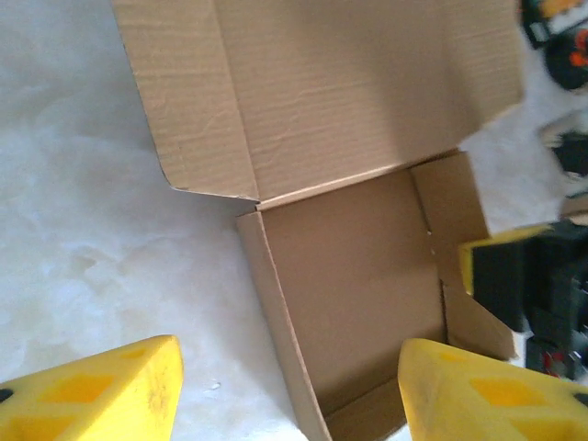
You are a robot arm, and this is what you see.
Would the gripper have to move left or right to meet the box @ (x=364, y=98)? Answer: Measured against the claw, the box @ (x=364, y=98) lies right.
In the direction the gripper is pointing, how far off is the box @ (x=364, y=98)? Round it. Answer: The approach-axis offset between the TCP and the box @ (x=364, y=98) is 15 centimeters.
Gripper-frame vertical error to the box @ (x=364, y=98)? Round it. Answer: The TCP, moving up or down in the end effector's frame to center on the box @ (x=364, y=98), needs to go 5 centimeters up.
